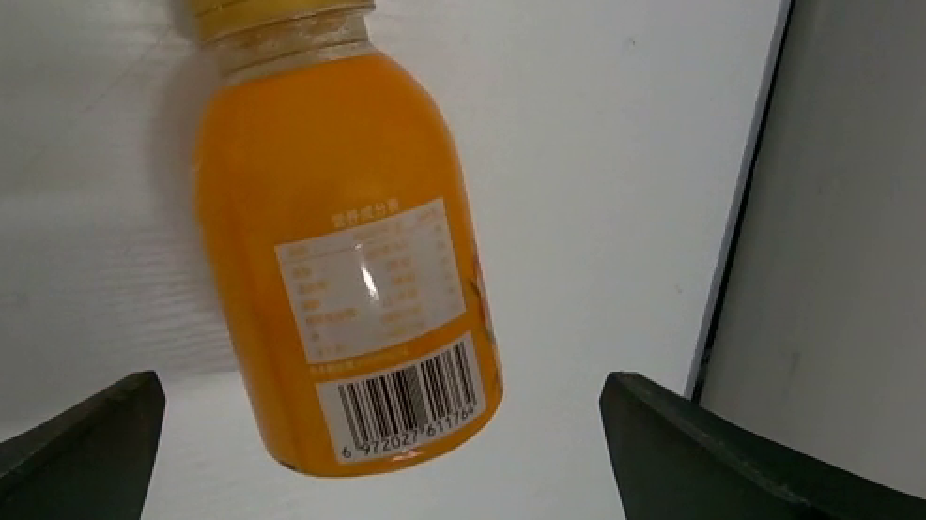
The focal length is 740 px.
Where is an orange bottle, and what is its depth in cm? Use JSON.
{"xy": [331, 199], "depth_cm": 14.8}
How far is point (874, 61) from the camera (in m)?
0.287
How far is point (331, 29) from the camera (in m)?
0.156
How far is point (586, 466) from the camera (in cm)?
31.2
